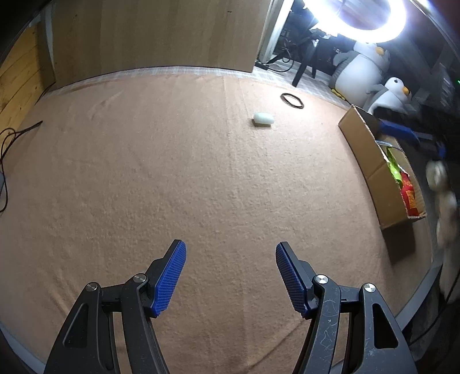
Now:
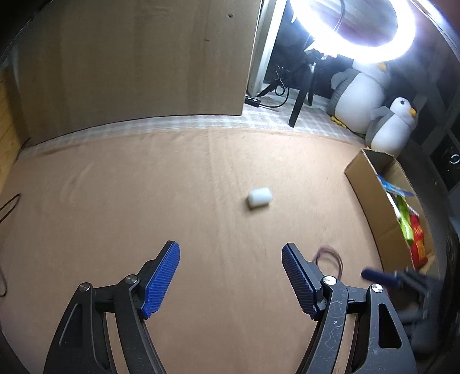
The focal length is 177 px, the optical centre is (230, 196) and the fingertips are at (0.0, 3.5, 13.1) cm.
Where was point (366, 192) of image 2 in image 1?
[358, 141]
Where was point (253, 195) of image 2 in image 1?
[258, 115]
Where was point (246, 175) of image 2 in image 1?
[253, 106]
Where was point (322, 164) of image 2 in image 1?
[318, 115]
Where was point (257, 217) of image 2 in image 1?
[261, 132]
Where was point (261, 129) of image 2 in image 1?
[267, 83]
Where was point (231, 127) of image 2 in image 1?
[242, 78]
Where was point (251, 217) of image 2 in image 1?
[255, 130]
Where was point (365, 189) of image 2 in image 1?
[356, 139]
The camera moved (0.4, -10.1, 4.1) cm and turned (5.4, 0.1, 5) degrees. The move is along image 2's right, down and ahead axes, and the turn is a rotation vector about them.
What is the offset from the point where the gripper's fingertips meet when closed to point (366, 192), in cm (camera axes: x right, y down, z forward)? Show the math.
Match in image 1: (358, 141)
Lens distortion: too large to triangulate
Depth by eye ~ 24.2 cm
Right of the camera ~ 23.7 cm
Down from the camera ~ -0.5 cm
Offset = (right, down, depth) - fingertips = (23.7, -0.5, 24.2) - (0.0, 3.5, 13.1) = (23.7, -4.0, 11.1) cm
Between the fingers? no
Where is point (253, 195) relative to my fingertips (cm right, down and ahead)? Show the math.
Match in image 1: (258, 115)
Lens distortion: too large to triangulate
Depth by eye ~ 21.8 cm
Right of the camera = (x - centre x) * depth / focal length = (253 - 230) * 21.8 / 177 = 2.8 cm
Down from the camera = (y - centre y) * depth / focal length = (195 - 196) * 21.8 / 177 = -0.1 cm
Offset = (right, down, depth) - fingertips = (2.8, -0.1, 21.8) - (0.0, 3.5, 13.1) = (2.8, -3.6, 8.7) cm
Between the fingers? no
